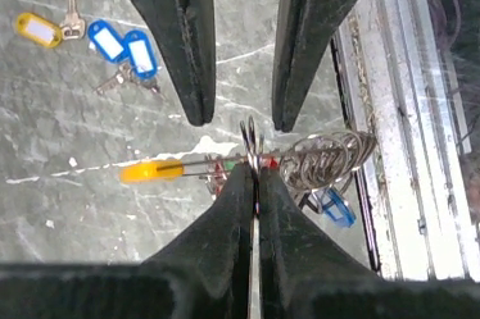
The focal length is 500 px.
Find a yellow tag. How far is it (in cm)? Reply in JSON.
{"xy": [31, 26], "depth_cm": 47.7}
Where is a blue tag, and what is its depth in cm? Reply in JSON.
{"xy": [105, 39], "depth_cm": 47.4}
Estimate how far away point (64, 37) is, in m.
0.48
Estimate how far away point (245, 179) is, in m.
0.13
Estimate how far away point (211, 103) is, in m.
0.12
